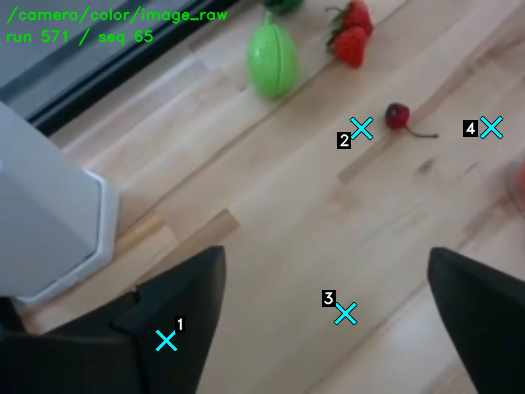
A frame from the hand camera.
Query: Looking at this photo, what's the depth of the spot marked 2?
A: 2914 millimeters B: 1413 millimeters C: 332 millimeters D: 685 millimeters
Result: C: 332 millimeters
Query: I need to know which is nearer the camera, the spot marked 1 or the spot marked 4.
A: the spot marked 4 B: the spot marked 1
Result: B: the spot marked 1
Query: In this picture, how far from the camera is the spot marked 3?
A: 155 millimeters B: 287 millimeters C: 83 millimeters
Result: B: 287 millimeters
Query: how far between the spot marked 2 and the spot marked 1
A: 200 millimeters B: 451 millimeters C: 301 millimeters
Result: C: 301 millimeters
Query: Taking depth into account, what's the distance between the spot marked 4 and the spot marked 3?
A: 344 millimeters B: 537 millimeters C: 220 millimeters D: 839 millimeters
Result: C: 220 millimeters
